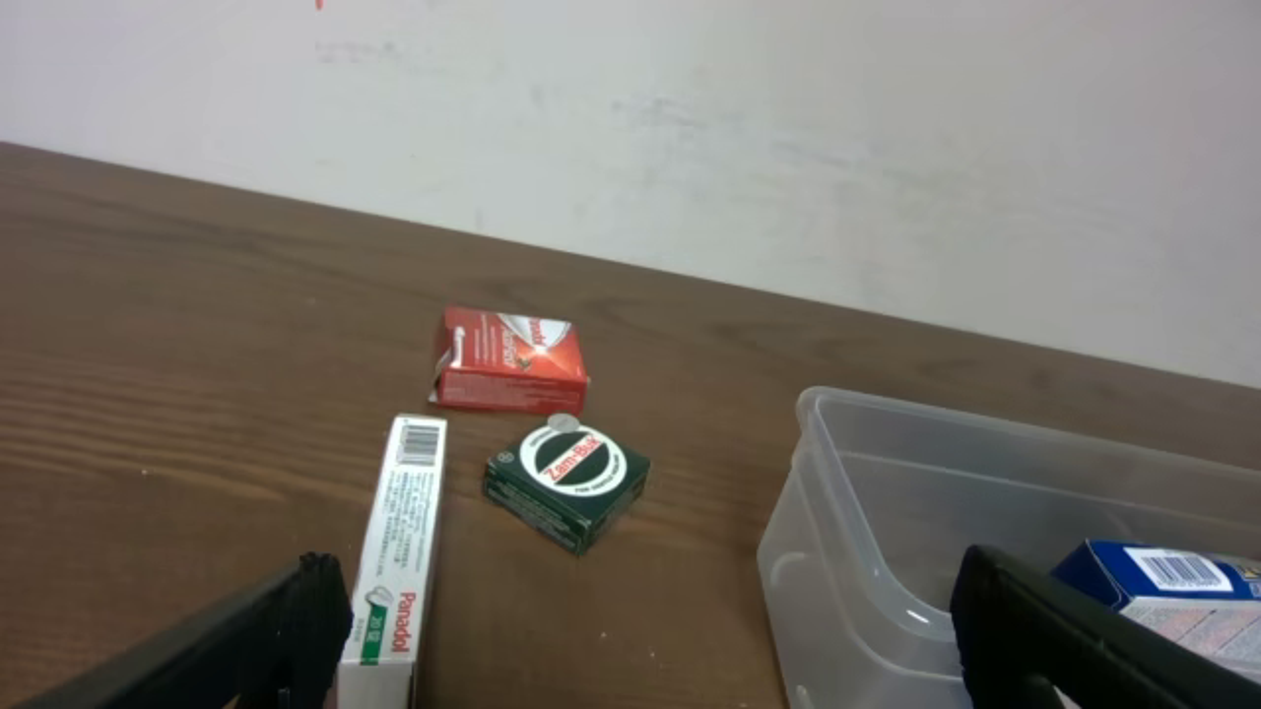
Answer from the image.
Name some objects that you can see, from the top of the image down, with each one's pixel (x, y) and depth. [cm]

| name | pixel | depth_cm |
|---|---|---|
| red medicine box | [491, 361] | 37.8 |
| clear plastic bin | [1096, 469] | 32.2 |
| dark green Zam-Buk box | [568, 481] | 31.8 |
| blue and white box | [1208, 605] | 24.2 |
| white Panadol box | [379, 656] | 19.6 |

